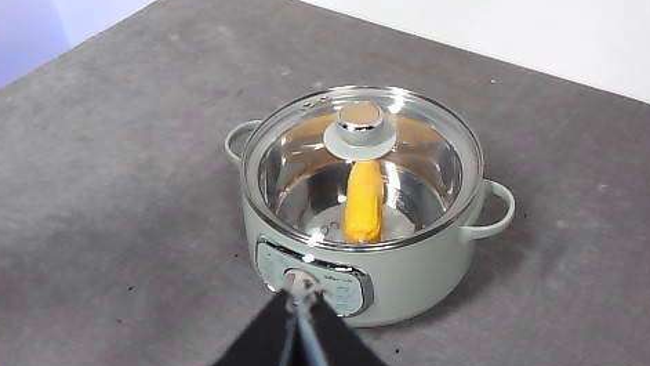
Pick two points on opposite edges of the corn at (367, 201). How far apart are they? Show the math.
Actual span ≈ 3.8 cm
Edges: (345, 200), (382, 202)
Apparent span = √((382 − 345)² + (202 − 200)²) = 37 px
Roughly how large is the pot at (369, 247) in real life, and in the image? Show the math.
Actual span ≈ 24.4 cm
Edges: (252, 253), (480, 152)
Apparent span = √((480 − 252)² + (253 − 152)²) = 249 px
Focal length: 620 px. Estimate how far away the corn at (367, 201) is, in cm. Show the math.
Depth = focal length × actual span / apparent span = 620 × 3.8 / 37 = 63.7 cm
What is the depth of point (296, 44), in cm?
101.9
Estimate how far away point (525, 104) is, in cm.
87.1
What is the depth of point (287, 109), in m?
0.675
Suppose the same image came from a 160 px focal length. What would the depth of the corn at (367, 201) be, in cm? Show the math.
Depth = focal length × actual span / apparent span = 160 × 3.8 / 37 = 16.4 cm
